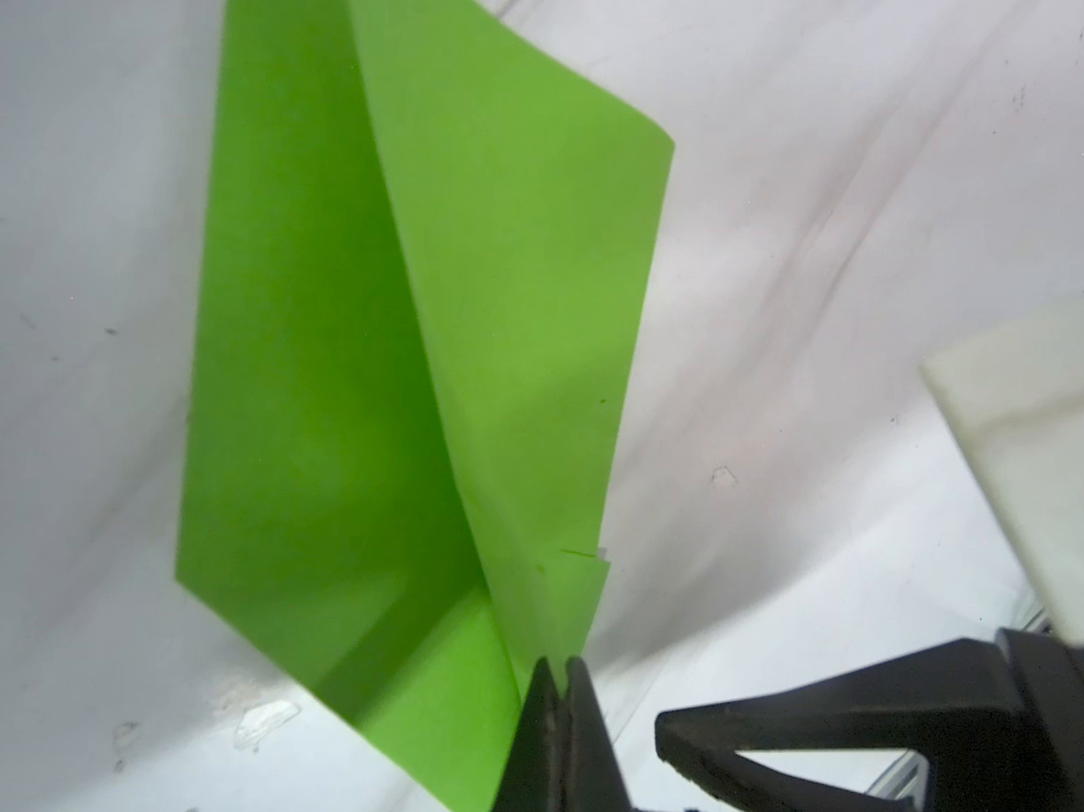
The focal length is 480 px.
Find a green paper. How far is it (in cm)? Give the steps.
Location: (313, 559)
Opposite edges: (193, 385), (617, 428)
Size in pixels = √((617 - 193)² + (428 - 385)²) = 426 px
Real size ≈ 9.6 cm
Distance = focal length × real size / size in pixels = 480 × 9.6 / 426 = 10.8 cm
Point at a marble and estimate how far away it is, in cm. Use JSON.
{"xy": [935, 162], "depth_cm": 18.1}
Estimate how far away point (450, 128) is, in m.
0.104
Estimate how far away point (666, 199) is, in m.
0.131
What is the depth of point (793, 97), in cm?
14.5
